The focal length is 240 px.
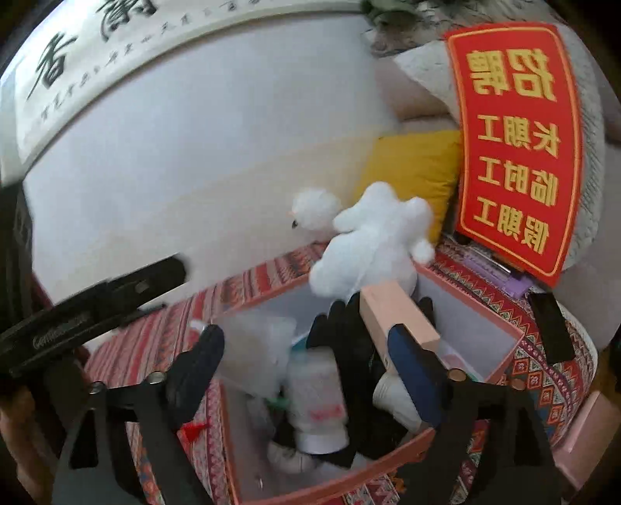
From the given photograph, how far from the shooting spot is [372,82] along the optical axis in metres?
0.659

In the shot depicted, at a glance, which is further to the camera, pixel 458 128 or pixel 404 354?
pixel 458 128

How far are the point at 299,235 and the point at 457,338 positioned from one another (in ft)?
1.980

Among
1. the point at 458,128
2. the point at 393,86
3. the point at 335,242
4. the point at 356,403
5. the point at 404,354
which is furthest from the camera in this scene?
the point at 393,86

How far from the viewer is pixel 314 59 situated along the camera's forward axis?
588 millimetres

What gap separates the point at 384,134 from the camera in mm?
748

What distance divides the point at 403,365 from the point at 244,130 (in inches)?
29.80

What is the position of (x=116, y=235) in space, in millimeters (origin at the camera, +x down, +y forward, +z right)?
(-108, 656, -661)

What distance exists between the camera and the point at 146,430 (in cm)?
4.7

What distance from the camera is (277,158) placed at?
27.81 inches

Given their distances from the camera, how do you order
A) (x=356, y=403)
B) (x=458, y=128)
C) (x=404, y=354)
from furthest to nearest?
(x=458, y=128) > (x=356, y=403) > (x=404, y=354)

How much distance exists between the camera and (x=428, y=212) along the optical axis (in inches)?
13.59

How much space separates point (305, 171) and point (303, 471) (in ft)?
2.531

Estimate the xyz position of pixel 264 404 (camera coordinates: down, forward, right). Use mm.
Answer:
(190, 290, -53)

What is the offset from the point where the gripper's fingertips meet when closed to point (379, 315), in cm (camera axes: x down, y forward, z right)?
(1.6, 12.0, 8.3)

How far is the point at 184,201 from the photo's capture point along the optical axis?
68.3 cm

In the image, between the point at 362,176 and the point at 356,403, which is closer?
the point at 356,403

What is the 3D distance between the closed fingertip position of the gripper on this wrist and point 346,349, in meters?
0.164

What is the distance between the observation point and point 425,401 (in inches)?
2.70

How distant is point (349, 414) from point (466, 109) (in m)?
0.616

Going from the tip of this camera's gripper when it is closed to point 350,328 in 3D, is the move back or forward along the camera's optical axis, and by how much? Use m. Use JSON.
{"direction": "forward", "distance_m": 0.157}

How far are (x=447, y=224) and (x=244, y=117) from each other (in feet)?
2.262

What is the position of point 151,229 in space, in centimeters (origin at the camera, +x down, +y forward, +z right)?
(-12.5, 68.6, -50.9)

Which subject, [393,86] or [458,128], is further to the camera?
[393,86]

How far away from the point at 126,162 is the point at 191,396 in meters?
0.838

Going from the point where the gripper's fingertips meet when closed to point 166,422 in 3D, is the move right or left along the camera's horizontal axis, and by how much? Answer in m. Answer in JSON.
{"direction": "left", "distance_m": 0.042}

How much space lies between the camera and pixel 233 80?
0.567m
